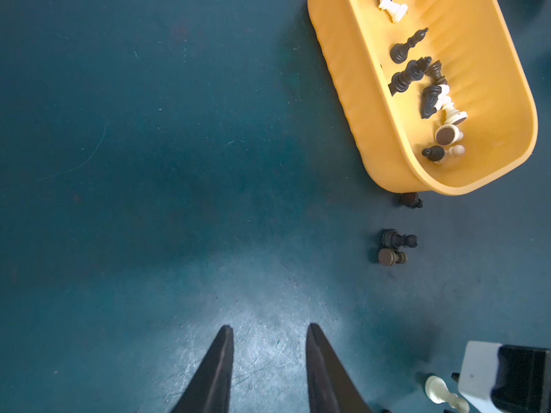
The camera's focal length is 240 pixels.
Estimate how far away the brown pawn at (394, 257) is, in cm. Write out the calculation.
Actual size ≈ 2.8 cm
Edge pixels: (378, 257), (406, 257)
Apparent size = 406 - 378 = 28 px
Depth = focal length × actual size / apparent size = 240 × 2.8 / 28 = 24.0 cm
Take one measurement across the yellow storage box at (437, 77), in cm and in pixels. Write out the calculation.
Actual size ≈ 16.5 cm
Edge pixels: (344, 112), (514, 50)
Apparent size = √((514 - 344)² + (112 - 50)²) = 181 px
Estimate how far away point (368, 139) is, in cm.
21.8
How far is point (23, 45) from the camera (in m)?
0.173
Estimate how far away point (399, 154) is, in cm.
18.7
